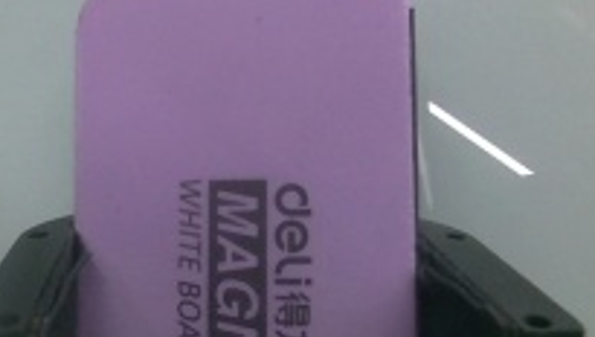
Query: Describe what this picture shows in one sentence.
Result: A purple Deli whiteboard eraser is seen up close between two dark gripper fingers, in front of a plain pale grey surface with a bright white streak on it.
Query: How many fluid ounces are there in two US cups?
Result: 16 fluid ounces
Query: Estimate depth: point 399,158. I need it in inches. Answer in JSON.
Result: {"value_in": 3.4}
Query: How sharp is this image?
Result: Slightly soft and low-resolution
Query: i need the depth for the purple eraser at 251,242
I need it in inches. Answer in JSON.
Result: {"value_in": 3.3}
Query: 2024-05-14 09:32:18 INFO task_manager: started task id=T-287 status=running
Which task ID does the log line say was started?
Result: T-287
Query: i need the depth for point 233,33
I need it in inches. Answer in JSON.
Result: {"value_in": 3.5}
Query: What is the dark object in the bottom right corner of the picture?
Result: A gripper finger
